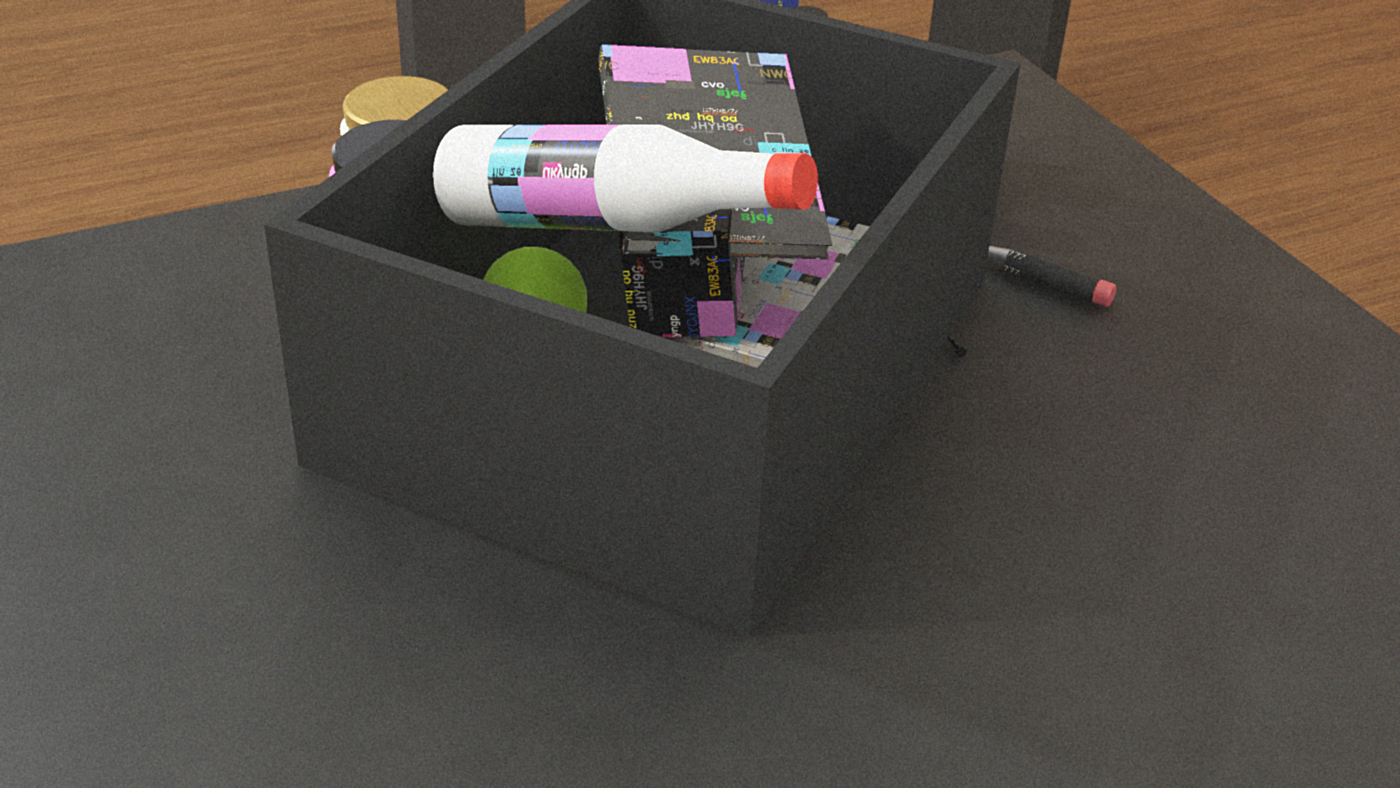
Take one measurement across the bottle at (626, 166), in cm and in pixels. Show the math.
Actual size ≈ 5.8 cm
Edges: (626, 125), (626, 230)
Size in pixels = 230 - 125 = 105 px
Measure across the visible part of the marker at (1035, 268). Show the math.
Actual size ≈ 9.4 cm
Edges: (989, 252), (1113, 296)
Size in pixels = √((1113 - 989)² + (296 - 252)²) = 132 px
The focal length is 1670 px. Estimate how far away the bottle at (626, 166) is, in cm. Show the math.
Depth = focal length × actual size / size in pixels = 1670 × 5.8 / 105 = 92.2 cm
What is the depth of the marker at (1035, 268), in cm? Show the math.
Depth = focal length × actual size / size in pixels = 1670 × 9.4 / 132 = 118.9 cm
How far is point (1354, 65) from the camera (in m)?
3.169
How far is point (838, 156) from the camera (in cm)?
117.8
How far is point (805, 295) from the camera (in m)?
1.050
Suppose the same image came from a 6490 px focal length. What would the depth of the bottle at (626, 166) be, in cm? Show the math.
Depth = focal length × actual size / size in pixels = 6490 × 5.8 / 105 = 358.5 cm
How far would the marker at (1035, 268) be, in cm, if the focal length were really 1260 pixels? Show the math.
Depth = focal length × actual size / size in pixels = 1260 × 9.4 / 132 = 89.7 cm
